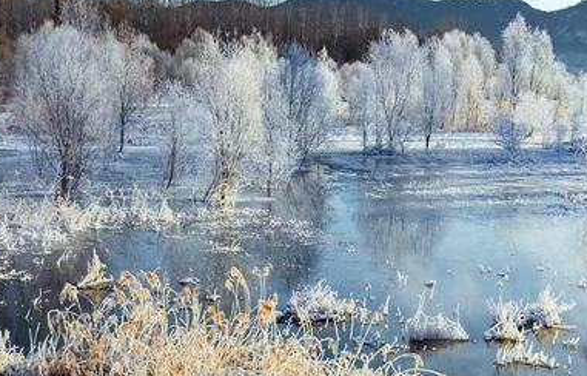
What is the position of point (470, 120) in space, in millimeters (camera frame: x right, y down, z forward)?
(9439, -3564, 43032)

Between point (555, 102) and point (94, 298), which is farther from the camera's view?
point (555, 102)

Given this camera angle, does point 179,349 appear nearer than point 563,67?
Yes

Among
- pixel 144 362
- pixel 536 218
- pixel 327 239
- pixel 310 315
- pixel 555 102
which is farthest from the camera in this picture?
pixel 555 102

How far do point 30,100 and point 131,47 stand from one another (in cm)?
1660

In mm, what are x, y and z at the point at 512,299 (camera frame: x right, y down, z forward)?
(3105, 1584, 11336)

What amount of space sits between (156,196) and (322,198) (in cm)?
435

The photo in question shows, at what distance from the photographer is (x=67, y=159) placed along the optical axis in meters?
17.7

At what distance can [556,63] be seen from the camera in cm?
5108

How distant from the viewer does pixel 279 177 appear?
2269 cm

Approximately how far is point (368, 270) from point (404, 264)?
33.8 inches

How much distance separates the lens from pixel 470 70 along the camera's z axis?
144ft

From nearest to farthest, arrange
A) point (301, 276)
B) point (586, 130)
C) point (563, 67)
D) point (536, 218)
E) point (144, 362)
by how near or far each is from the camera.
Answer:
point (144, 362) → point (301, 276) → point (536, 218) → point (586, 130) → point (563, 67)

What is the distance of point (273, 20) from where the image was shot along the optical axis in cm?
7408

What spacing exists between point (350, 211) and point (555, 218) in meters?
4.76

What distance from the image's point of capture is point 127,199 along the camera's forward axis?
18890 mm

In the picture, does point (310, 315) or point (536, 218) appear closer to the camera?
point (310, 315)

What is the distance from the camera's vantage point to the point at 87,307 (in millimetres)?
10956

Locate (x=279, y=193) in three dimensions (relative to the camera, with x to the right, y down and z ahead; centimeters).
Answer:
(-37, 15, 2165)

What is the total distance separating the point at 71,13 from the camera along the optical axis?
29383 mm

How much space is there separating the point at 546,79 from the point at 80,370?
43.5 meters

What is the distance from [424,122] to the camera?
3362 cm

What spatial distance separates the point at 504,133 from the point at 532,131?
3194mm
